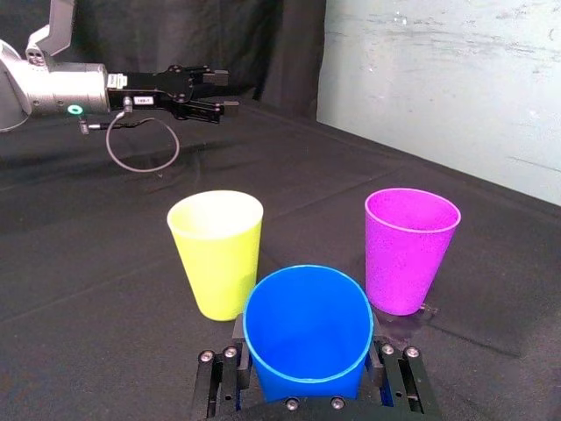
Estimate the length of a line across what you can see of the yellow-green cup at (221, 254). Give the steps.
Real span ≈ 5.6 cm
Edges: (183, 268), (261, 240)
Span in the image = √((261 - 183)² + (268 - 240)²) = 83 px
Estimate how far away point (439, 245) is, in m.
0.219
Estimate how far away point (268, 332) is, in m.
0.180
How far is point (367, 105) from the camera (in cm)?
92.9
